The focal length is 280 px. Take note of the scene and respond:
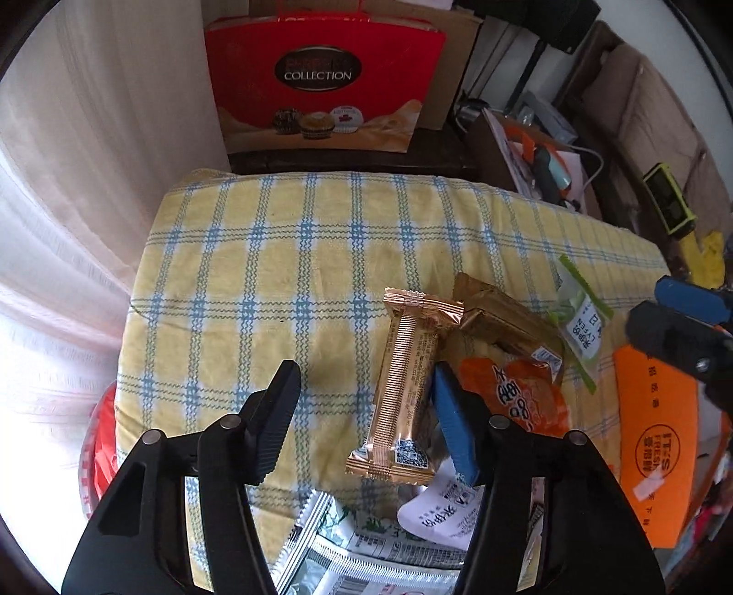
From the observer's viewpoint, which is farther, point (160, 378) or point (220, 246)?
point (220, 246)

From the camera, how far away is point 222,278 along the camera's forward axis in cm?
14.1

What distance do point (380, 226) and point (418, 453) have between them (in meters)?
0.122

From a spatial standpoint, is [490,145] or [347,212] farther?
[490,145]

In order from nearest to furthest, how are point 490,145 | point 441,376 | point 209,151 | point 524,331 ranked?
point 441,376 → point 524,331 → point 209,151 → point 490,145

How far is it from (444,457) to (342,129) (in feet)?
1.468

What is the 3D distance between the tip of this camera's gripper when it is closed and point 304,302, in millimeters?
45

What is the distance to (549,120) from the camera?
58.5 centimetres

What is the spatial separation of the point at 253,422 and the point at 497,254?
0.162 metres

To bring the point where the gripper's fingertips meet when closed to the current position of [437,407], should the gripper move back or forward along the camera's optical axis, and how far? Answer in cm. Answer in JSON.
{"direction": "back", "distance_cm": 2.7}

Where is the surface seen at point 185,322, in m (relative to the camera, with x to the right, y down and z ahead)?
(-0.095, 0.015, 0.129)

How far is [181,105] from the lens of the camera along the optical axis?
17.5 cm

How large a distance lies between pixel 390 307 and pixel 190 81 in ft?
0.893

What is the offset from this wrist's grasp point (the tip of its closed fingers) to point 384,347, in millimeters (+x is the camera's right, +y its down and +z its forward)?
(10, -9, 6)

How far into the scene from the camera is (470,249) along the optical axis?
163mm

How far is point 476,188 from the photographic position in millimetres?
185

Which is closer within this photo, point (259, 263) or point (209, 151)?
point (259, 263)

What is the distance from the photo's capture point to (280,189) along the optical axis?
0.166 m

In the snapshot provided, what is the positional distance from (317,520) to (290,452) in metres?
0.035

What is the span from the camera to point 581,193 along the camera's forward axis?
0.529 m

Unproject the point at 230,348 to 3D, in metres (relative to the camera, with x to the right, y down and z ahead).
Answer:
(-0.066, 0.027, 0.128)

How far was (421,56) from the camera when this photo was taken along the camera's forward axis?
27.2cm

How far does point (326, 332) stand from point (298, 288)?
2.8 centimetres

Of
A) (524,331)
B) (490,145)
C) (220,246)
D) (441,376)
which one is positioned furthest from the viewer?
(490,145)

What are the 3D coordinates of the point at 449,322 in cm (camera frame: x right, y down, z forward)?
(3.9, 1.2, 12.5)

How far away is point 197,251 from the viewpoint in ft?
0.477

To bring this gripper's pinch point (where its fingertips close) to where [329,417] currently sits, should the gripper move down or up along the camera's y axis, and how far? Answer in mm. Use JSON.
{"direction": "down", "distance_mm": 21}
